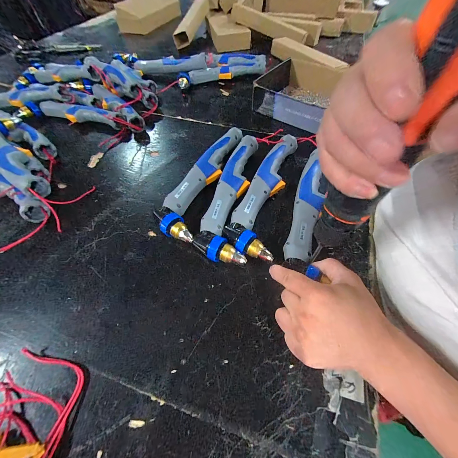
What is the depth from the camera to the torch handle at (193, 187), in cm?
38.6
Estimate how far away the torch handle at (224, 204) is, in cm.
36.6
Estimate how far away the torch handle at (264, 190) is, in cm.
36.4
